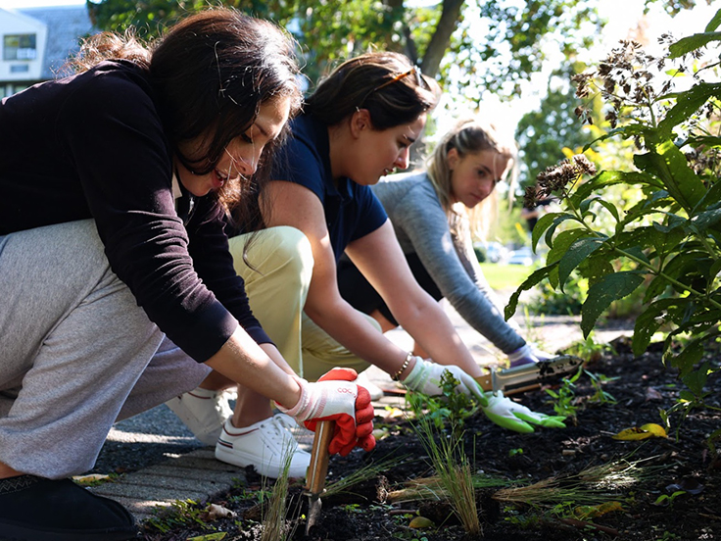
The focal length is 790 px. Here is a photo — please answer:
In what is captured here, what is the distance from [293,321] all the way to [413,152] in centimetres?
464

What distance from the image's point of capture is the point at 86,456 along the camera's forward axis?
1.63m

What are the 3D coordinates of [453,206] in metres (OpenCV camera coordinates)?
(0.44, -0.30, 3.76)

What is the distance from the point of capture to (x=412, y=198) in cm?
352

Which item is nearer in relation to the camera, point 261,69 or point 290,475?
point 261,69

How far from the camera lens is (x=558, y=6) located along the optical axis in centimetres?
767

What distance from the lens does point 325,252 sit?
250 centimetres

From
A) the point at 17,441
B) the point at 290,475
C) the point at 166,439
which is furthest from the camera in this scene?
the point at 166,439

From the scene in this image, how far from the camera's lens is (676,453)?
211 cm

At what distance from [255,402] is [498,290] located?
8.55 meters

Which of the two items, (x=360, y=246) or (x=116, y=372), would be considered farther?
(x=360, y=246)

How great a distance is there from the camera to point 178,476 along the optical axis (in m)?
2.12

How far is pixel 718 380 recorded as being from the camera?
3101mm

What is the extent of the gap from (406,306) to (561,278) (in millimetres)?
1562

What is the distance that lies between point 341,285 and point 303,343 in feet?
2.51

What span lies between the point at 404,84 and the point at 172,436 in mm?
1489

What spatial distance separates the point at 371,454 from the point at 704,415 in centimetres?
104

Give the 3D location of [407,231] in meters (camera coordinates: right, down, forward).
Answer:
(0.20, -0.17, 3.50)

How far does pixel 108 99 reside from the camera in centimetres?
156

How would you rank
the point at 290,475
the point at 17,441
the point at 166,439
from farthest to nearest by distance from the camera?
the point at 166,439
the point at 290,475
the point at 17,441

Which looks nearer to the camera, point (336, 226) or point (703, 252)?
point (703, 252)

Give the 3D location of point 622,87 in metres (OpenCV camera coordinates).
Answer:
(0.55, -0.38, 1.69)

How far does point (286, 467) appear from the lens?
1618 millimetres
